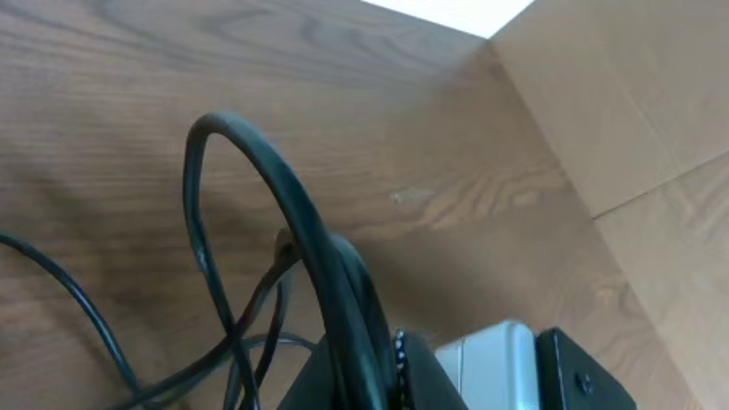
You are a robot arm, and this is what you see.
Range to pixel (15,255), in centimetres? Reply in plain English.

From the lens, pixel (15,255) is about 29.5 cm away.

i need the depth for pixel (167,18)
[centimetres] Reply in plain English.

The camera is separated from pixel (167,18) by 45.9 cm.

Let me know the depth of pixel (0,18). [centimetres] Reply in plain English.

Seen from the camera, pixel (0,18) lies at a depth of 35.2 cm.

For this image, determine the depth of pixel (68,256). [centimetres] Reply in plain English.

Looking through the camera, pixel (68,256) is about 31.4 cm away.

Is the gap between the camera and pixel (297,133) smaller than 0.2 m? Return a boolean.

false

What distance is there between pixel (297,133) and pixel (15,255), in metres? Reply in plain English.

The direct distance between pixel (297,133) and pixel (15,255) works out to 0.268 m.

